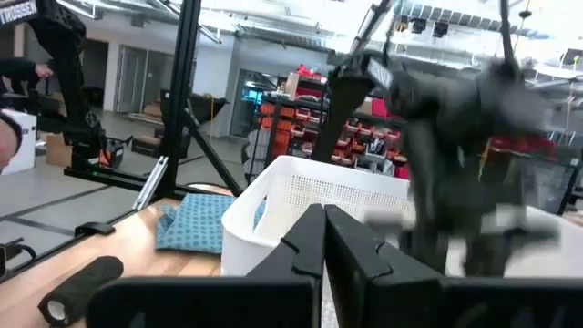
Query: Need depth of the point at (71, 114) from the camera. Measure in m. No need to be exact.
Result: About 0.71 meters.
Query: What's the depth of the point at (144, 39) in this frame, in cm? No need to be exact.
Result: About 475 centimeters.
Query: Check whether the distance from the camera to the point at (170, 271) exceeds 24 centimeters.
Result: Yes.
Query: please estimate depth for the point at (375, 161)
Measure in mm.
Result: About 2094 millimeters.
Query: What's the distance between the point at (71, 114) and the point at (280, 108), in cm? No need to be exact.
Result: About 182 centimeters.
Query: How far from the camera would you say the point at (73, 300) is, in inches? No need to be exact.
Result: About 13 inches.
